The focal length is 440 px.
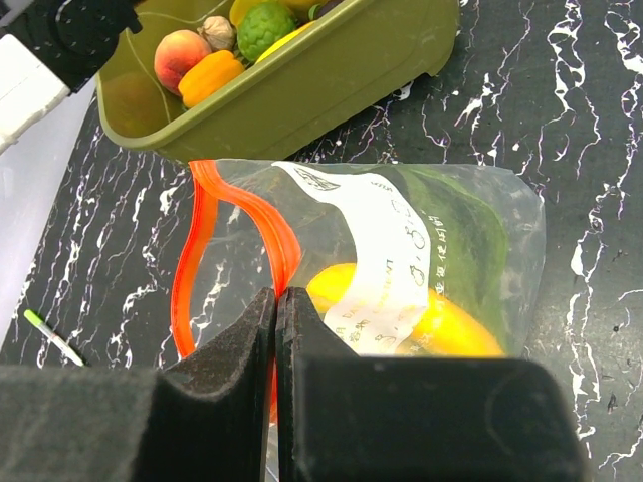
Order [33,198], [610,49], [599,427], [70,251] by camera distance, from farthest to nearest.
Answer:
[33,198] > [70,251] > [610,49] > [599,427]

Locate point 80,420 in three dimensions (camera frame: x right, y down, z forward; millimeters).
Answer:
(-18, 13, 31)

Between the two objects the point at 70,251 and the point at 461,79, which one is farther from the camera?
the point at 70,251

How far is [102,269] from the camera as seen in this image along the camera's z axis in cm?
61.8

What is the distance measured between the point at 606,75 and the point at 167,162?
1.752 ft

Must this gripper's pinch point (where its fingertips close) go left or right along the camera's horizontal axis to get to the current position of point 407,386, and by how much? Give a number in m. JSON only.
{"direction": "right", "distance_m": 0.021}

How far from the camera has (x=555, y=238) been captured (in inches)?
15.36

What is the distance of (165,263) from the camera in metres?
0.571

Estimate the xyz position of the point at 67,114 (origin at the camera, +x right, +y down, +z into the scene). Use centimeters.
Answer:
(-44.3, -22.1, 73.9)

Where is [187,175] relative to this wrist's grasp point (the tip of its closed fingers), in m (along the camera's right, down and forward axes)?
(-0.172, -0.110, 0.451)

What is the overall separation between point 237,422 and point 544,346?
368 millimetres

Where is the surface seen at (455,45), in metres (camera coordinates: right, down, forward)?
(0.147, -0.216, 0.487)

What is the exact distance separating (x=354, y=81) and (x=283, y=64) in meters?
0.088

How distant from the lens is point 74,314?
0.616m

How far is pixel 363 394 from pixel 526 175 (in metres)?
0.433

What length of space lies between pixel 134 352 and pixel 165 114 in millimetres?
309

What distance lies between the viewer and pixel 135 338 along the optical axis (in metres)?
0.555

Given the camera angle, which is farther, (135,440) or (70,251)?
(70,251)

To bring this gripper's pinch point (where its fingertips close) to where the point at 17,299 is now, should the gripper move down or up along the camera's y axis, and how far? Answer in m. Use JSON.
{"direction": "down", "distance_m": 0.077}

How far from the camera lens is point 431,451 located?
0.099ft

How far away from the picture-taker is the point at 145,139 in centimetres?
39.5

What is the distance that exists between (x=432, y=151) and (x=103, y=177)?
0.510m

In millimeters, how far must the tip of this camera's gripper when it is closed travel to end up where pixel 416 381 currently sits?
117

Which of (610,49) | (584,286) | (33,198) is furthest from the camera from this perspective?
(33,198)

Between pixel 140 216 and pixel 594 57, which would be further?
pixel 140 216

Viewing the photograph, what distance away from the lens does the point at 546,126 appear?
421mm

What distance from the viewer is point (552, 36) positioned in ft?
1.459
